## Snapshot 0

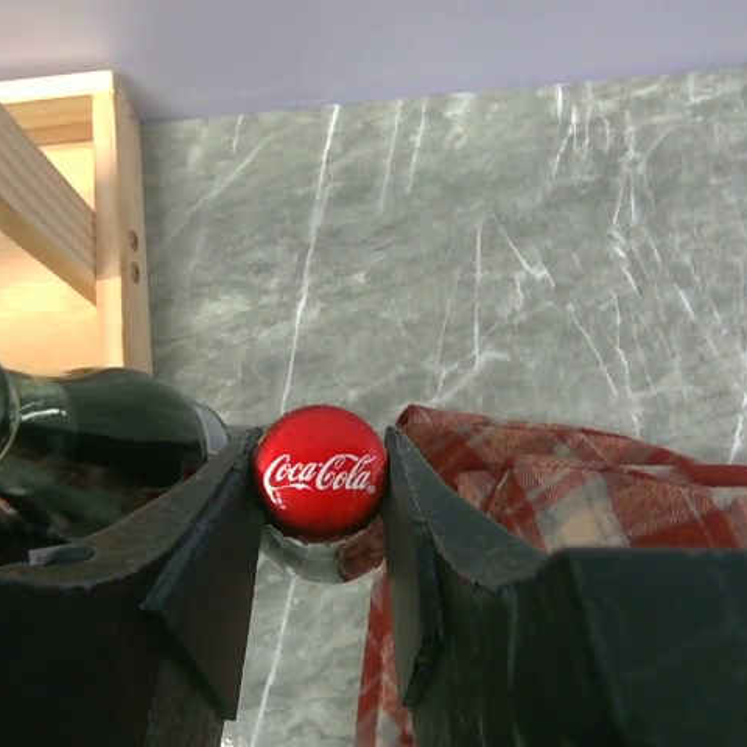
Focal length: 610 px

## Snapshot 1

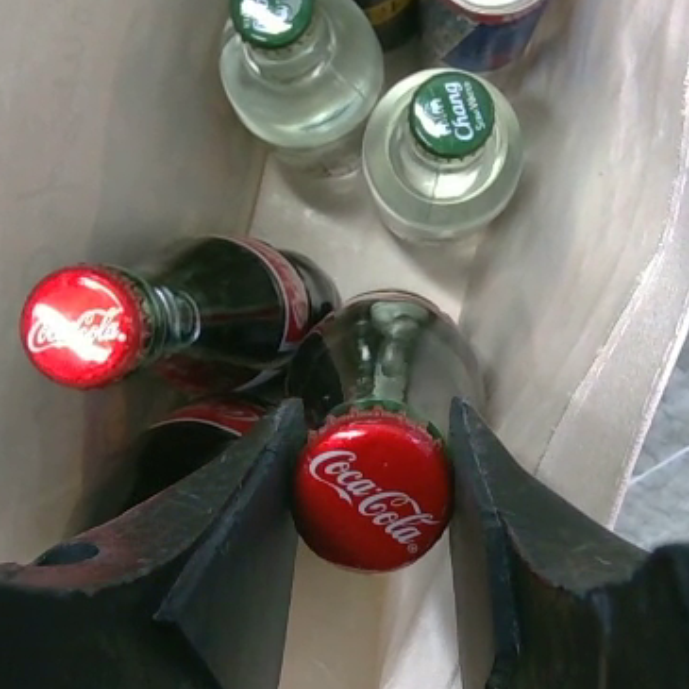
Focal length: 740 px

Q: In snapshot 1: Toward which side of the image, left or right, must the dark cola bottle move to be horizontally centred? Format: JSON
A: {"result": "right"}
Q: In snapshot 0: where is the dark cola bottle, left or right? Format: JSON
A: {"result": "left"}
